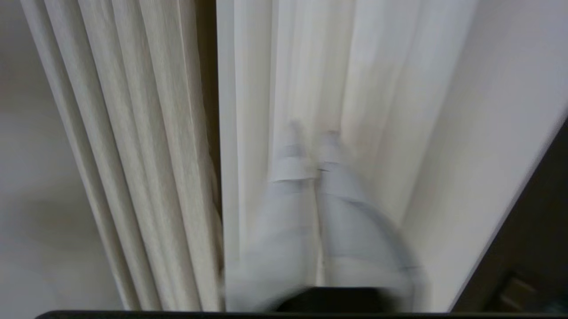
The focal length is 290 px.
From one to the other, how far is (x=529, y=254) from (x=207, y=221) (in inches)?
19.93

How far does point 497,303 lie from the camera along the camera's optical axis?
0.480 meters

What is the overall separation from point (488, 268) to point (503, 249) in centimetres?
4.5

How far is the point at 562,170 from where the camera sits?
36.3cm

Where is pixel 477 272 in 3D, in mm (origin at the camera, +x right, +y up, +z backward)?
(324, -178, -480)

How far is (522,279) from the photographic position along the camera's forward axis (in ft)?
1.456

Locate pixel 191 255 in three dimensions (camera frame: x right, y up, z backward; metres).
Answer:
(-0.189, -0.176, -0.571)

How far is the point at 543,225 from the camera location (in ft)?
1.308

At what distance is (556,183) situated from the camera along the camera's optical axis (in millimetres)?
372

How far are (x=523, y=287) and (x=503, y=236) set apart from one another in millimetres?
92

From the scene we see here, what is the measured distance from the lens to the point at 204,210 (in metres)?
0.492

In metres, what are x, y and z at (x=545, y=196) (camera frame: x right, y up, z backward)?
(0.352, -0.038, -0.384)

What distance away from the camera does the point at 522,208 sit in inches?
15.98

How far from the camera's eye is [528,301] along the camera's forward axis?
1.483ft

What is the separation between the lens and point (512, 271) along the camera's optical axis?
447 millimetres
